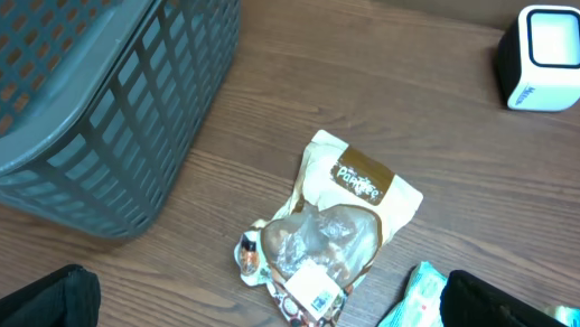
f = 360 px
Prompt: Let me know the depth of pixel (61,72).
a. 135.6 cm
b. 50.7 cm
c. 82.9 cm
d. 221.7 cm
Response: b

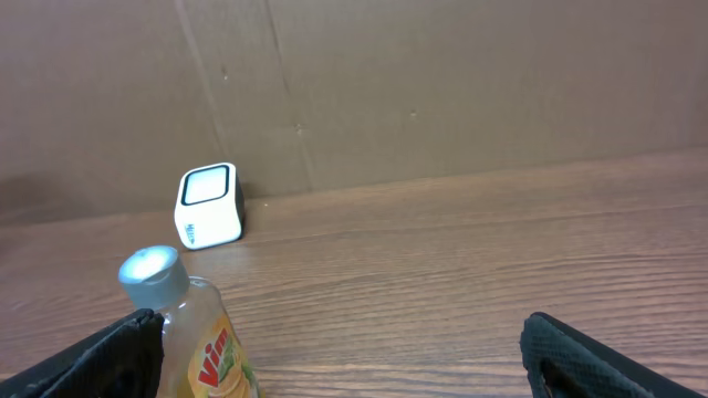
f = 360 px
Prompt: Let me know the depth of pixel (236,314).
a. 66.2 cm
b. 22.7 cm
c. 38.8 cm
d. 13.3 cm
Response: c

